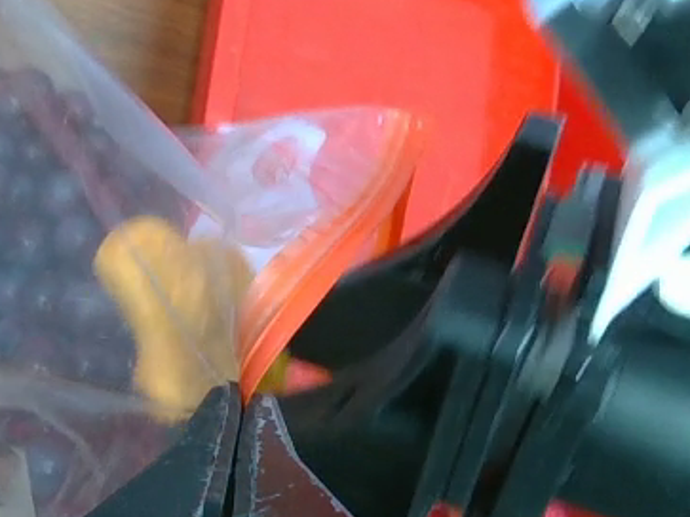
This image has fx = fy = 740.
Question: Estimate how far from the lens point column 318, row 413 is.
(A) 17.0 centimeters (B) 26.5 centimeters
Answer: (A) 17.0 centimeters

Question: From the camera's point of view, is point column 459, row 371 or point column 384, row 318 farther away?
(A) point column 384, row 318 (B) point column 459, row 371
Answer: (A) point column 384, row 318

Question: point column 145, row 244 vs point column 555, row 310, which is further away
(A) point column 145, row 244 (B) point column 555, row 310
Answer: (A) point column 145, row 244

